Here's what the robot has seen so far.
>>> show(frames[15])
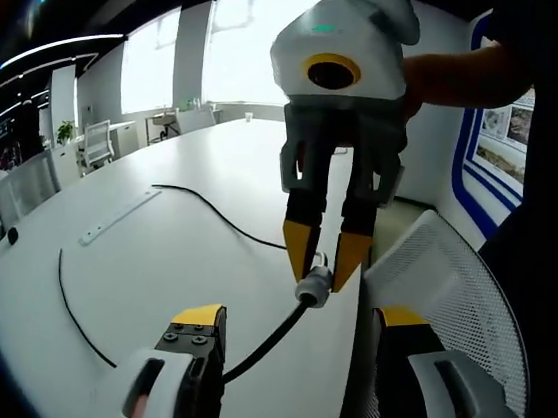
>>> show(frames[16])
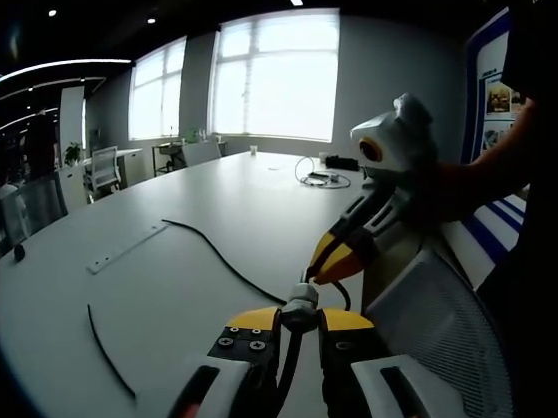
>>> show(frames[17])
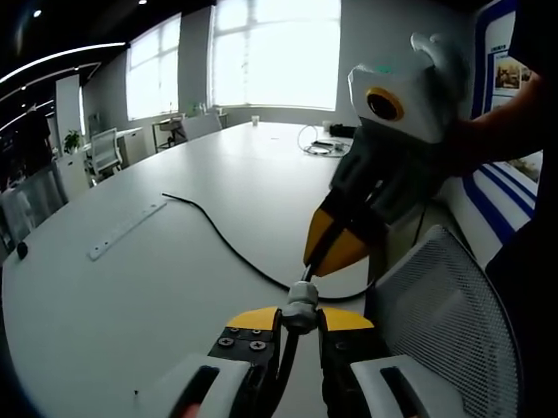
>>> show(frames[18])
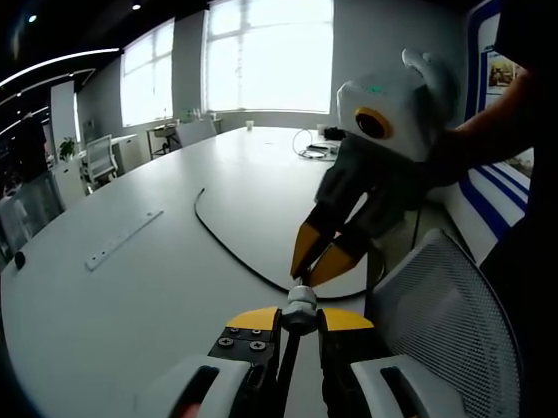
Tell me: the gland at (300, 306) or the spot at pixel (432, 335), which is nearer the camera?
Looks like the gland at (300, 306).
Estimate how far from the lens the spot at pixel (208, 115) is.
That's 2761mm.
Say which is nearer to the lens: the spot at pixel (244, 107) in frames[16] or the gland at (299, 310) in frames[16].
It looks like the gland at (299, 310) in frames[16] is nearer.
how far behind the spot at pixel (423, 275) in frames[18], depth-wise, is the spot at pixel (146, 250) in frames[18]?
About 199mm.
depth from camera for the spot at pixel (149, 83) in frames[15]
Approximately 2906mm.
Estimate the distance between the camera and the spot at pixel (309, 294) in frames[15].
The depth is 130mm.
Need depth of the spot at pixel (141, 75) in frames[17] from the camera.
Roughly 3002mm from the viewpoint.
